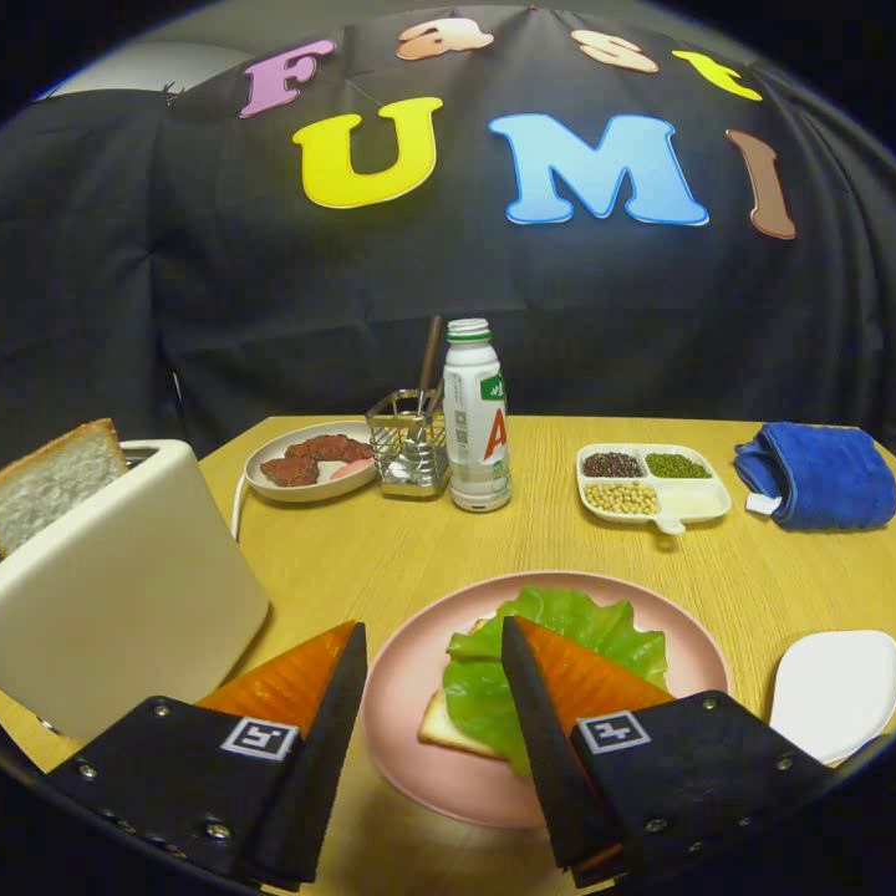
Input: Camera-to-plate at (350, 427) range? No need to be exact.
Output: 62 cm
Input: The plate at (350, 427) from the bottle at (477, 393), distance? No need to be exact.
Output: 31 cm
Input: I need the width of the bottle at (477, 393). No need to be exact.
Output: 6 cm
